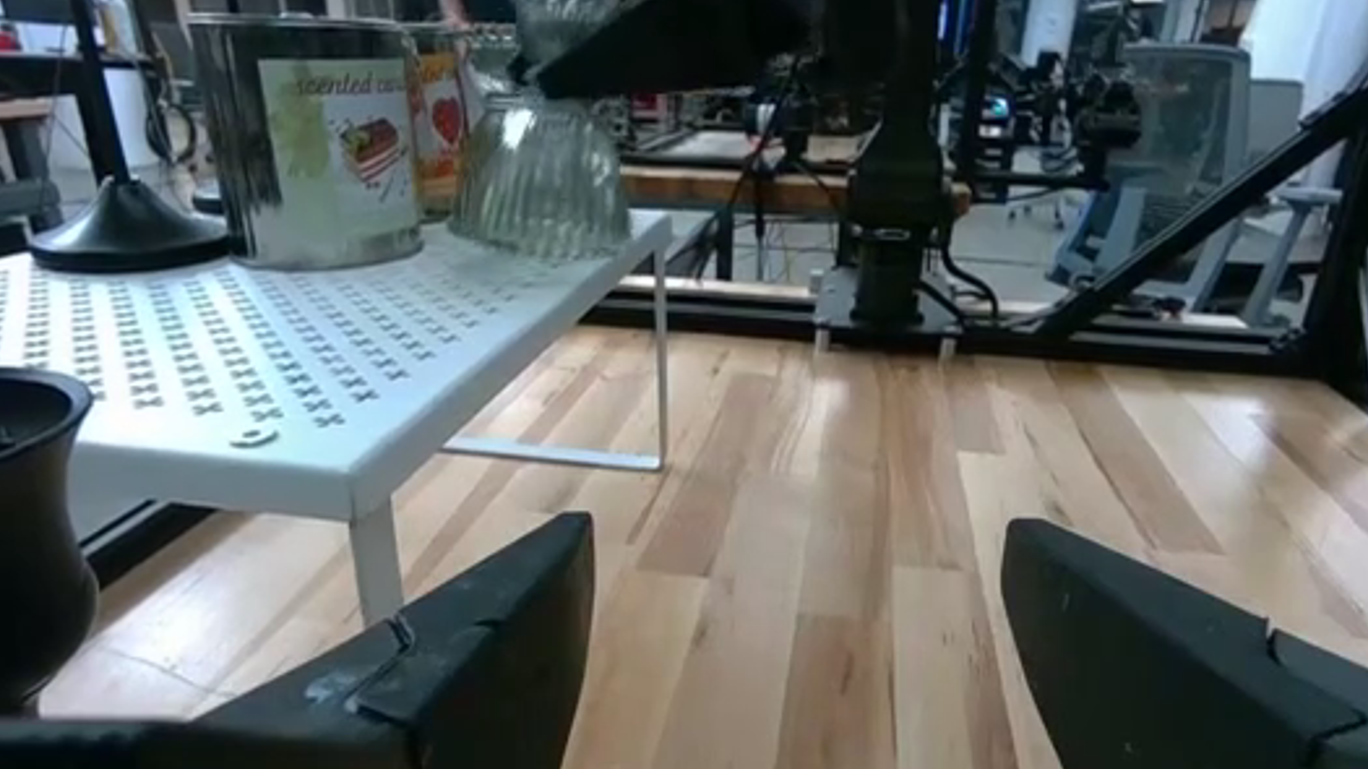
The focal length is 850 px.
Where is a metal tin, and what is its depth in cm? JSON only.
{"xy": [303, 79], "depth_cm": 32.1}
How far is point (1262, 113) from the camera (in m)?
2.15
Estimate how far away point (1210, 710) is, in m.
0.07
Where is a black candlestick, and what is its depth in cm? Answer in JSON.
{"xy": [131, 233], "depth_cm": 34.7}
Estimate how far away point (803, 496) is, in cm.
48.8
